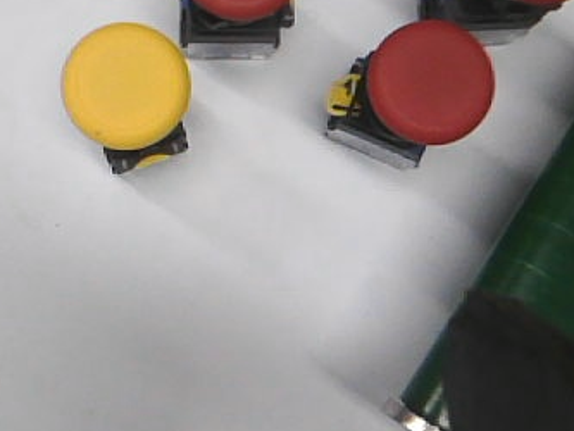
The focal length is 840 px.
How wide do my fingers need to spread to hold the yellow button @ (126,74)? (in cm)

3.7 cm

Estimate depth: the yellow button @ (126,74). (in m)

0.248 m

